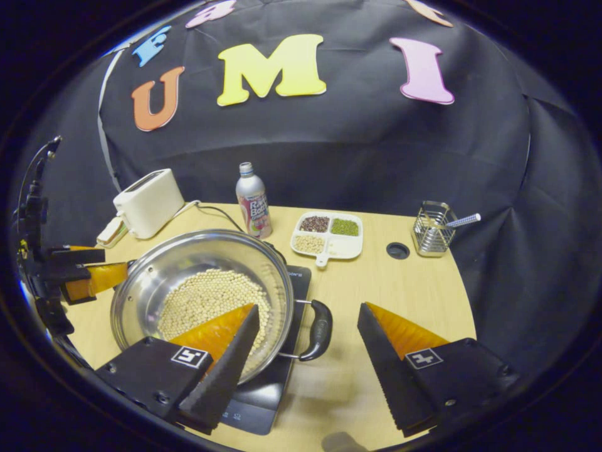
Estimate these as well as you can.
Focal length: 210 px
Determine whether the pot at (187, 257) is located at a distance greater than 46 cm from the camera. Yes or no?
No.

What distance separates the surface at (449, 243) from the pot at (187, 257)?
49.6 cm.

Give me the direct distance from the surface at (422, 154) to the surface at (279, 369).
65.8 cm.

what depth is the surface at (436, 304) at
27.8 cm.

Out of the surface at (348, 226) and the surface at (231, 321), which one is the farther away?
The surface at (348, 226).

